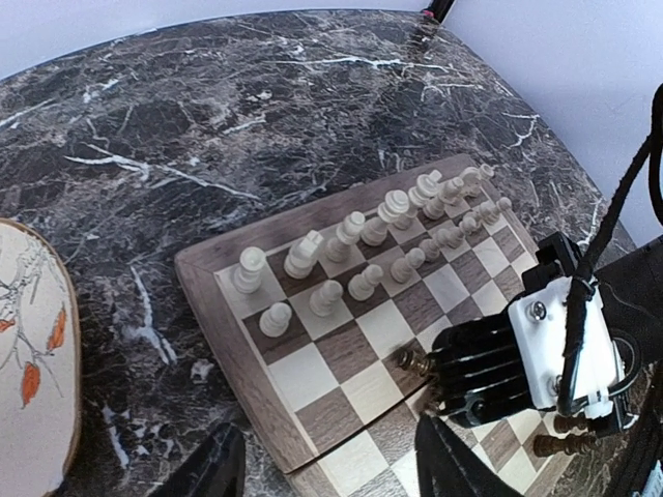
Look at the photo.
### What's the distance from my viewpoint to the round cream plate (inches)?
6in.

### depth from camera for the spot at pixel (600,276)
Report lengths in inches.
5in.

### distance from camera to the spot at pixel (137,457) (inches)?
6in.

